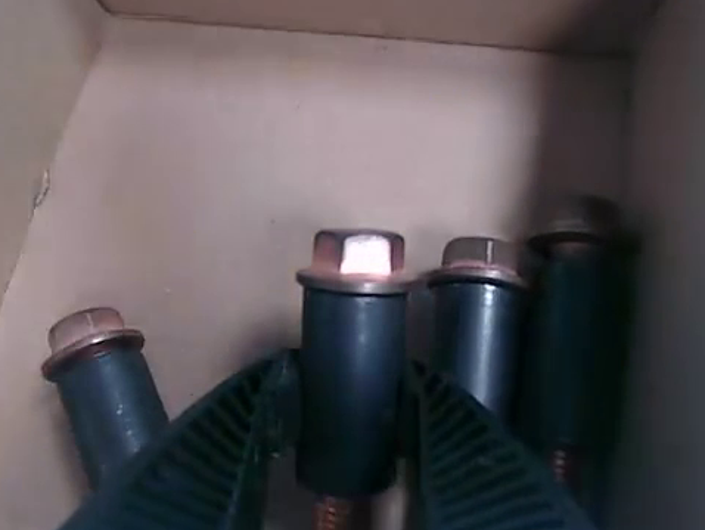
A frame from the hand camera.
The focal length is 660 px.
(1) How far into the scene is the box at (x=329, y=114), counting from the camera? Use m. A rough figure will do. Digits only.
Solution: 0.17
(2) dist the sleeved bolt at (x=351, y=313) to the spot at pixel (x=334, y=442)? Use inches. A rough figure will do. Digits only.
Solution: 1
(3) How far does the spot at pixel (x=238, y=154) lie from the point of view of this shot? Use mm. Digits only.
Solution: 169
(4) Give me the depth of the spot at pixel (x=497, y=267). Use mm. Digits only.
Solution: 132
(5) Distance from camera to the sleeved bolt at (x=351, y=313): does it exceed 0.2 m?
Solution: no
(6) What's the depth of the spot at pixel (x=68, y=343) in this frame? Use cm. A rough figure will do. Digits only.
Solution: 13
